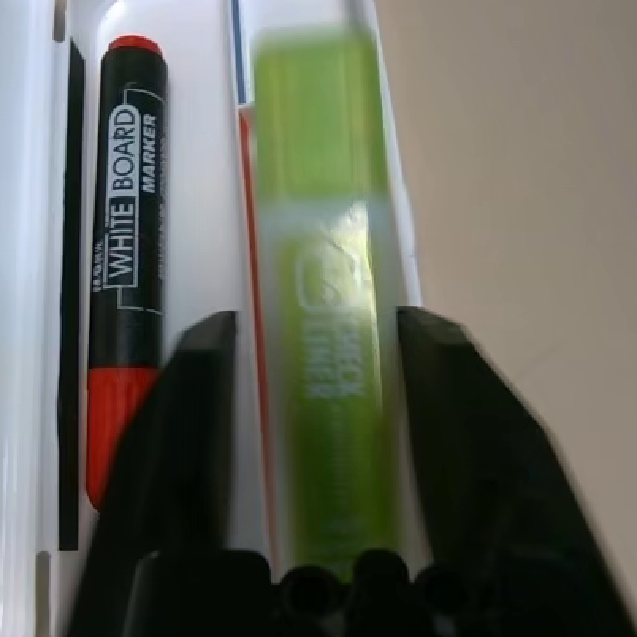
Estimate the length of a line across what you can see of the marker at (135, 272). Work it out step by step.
True size ≈ 1.8 cm
Endpoints: (91, 271), (163, 273)
Apparent size = √((163 − 91)² + (273 − 271)²) = 72 px
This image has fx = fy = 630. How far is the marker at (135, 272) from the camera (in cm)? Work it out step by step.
Distance from the camera = focal length × true size / apparent size = 630 × 1.8 / 72 = 15.8 cm
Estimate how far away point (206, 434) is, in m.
0.084
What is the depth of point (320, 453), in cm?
12.4
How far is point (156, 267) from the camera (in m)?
0.156
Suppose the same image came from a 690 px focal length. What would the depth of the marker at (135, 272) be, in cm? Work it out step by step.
Distance from the camera = focal length × true size / apparent size = 690 × 1.8 / 72 = 17.2 cm
